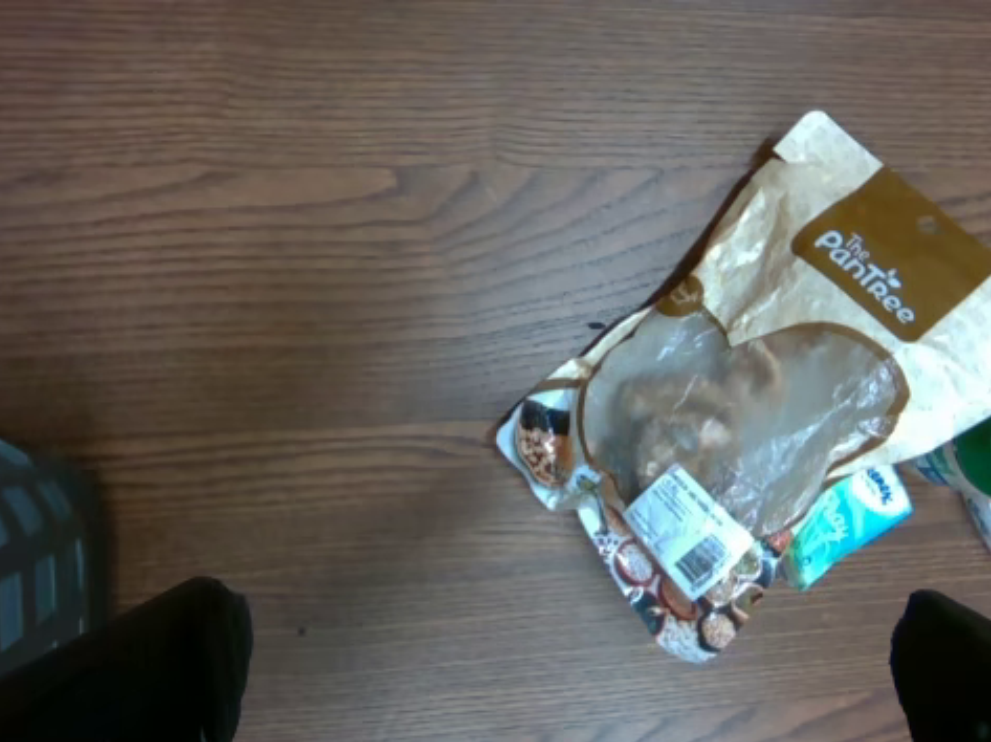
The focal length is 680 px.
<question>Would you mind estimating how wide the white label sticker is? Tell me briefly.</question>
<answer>About 4.9 cm across.</answer>
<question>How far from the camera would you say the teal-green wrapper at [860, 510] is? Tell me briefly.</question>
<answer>Depth: 33.3 cm.</answer>
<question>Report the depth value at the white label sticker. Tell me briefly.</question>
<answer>29.1 cm from the camera.</answer>
